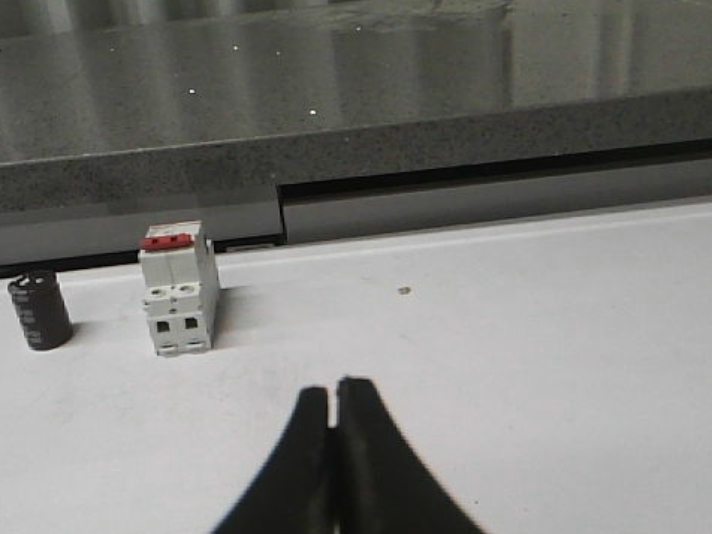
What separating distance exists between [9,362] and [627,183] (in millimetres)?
471

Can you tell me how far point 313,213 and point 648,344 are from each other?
0.874 ft

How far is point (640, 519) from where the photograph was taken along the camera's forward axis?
1.075 ft

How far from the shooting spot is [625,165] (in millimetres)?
583

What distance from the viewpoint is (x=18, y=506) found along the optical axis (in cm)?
36.6

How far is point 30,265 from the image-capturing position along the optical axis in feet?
1.928

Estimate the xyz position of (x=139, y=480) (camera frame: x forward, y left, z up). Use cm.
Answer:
(37.4, 10.9, -10.8)

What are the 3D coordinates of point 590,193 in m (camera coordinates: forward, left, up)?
(0.592, -0.186, 0.058)

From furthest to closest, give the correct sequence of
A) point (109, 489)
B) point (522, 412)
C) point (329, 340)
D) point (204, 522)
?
point (329, 340)
point (522, 412)
point (109, 489)
point (204, 522)

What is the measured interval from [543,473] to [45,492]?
246mm

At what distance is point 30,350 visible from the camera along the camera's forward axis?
0.490 meters

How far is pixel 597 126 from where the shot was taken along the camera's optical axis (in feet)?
1.773

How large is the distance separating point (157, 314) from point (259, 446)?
0.116 m

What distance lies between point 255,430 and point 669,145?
15.48 inches

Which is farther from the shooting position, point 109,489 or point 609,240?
point 609,240

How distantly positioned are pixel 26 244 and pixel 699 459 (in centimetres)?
48.7

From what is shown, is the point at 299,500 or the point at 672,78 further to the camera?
the point at 672,78

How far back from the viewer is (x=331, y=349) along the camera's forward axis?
461 mm

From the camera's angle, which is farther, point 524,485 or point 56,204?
point 56,204

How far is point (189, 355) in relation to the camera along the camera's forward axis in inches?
18.41

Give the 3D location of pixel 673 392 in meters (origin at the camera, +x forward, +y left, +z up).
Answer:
(0.398, -0.167, -0.066)

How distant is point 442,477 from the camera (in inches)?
14.13

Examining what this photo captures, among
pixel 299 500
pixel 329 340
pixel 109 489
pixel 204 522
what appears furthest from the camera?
pixel 329 340
